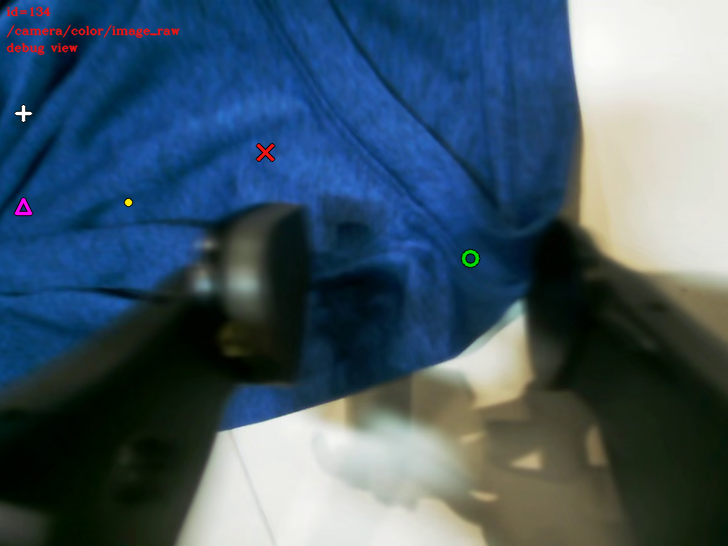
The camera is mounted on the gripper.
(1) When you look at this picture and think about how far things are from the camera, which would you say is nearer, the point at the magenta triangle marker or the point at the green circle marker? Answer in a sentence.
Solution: Of the two, the point at the magenta triangle marker and the point at the green circle marker, the one nearest the camera is the point at the green circle marker.
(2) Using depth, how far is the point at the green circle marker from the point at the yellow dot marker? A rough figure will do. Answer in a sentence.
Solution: The actual distance between the point at the green circle marker and the point at the yellow dot marker is close to 12 centimetres.
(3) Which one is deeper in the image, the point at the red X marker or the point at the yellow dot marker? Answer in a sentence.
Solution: Between the point at the yellow dot marker and the point at the red X marker, the object deeper in the scene is the point at the yellow dot marker.
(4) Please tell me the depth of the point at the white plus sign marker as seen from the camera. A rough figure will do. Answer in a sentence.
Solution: In this image, the depth of the point at the white plus sign marker is roughly 16 centimetres.
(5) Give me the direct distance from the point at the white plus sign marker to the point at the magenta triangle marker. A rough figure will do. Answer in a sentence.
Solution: The point at the white plus sign marker and the point at the magenta triangle marker sit about 3 centimetres from each other.
